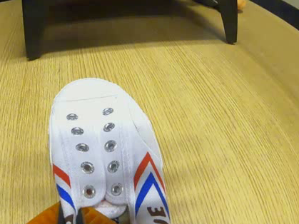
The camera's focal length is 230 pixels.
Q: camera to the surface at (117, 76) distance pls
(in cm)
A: 26.7
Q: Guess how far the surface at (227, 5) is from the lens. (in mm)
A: 318
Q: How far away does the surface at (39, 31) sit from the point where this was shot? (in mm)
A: 254
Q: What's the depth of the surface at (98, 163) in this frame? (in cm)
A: 13.6
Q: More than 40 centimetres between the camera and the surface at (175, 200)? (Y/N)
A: N
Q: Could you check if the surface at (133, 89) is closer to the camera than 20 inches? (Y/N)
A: Y
